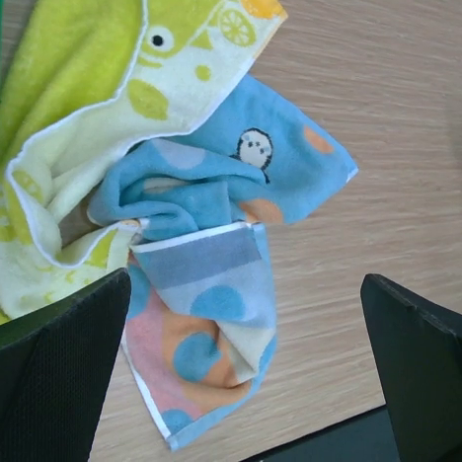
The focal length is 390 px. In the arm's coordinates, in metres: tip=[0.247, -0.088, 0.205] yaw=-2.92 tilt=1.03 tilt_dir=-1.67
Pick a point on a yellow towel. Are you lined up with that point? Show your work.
Yellow towel: at (115, 69)
Spot straight below the gripper: (150, 264)
Gap right in the image ~ -0.029 m
Gap up in the image ~ 0.153 m
Image right, in the arm's axes = (cos(yaw), sin(yaw)) = (cos(-2.92), sin(-2.92)) = (-0.976, -0.220)
Image up, in the arm's axes = (-sin(yaw), cos(yaw)) = (0.220, -0.976)
Move = gap right * image right + gap up * image up = -0.029 * (-0.976, -0.220) + 0.153 * (0.220, -0.976) = (0.062, -0.143) m
Goal = tip + move = (0.247, -0.088) + (0.062, -0.143) = (0.309, -0.231) m
Length of the move = sqrt(0.062**2 + (-0.143)**2) = 0.156 m
Lined up (within 0.02 m)? 0.156 >= 0.02, so no
